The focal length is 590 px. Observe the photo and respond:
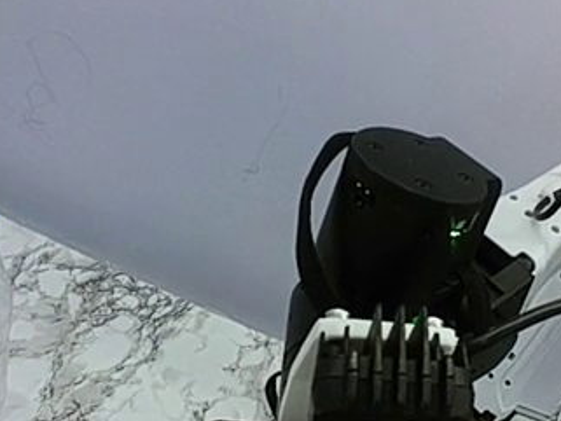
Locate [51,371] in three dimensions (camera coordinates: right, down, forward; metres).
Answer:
(-0.239, 0.160, 0.565)

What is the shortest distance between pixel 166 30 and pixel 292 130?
0.20 m

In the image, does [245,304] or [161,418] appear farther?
[245,304]

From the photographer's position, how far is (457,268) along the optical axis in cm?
24.3

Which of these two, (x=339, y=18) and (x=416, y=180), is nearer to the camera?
(x=416, y=180)

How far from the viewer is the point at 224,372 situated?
2.163 feet

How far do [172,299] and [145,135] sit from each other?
0.21 m

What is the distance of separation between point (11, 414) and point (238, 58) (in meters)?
0.46

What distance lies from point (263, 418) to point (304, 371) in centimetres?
48.6

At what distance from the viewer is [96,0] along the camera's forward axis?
696 mm

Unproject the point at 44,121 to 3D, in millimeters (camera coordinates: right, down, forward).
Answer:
(-327, -125, 771)

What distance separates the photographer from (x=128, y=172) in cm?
77.3

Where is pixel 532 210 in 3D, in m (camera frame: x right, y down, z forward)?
(0.147, -0.001, 0.324)

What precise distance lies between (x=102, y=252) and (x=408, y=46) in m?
0.50

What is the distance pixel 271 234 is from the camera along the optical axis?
2.511 feet

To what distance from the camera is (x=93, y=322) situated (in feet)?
2.13

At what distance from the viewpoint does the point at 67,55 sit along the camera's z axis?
730 millimetres

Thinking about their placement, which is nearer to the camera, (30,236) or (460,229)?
(460,229)

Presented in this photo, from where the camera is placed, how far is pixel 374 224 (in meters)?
0.21

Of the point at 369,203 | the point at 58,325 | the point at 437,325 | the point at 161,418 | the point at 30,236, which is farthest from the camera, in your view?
the point at 30,236

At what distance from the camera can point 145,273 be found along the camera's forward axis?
0.82 meters

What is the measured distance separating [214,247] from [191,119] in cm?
17.3

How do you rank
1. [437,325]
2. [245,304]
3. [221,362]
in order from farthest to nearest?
[245,304] → [221,362] → [437,325]
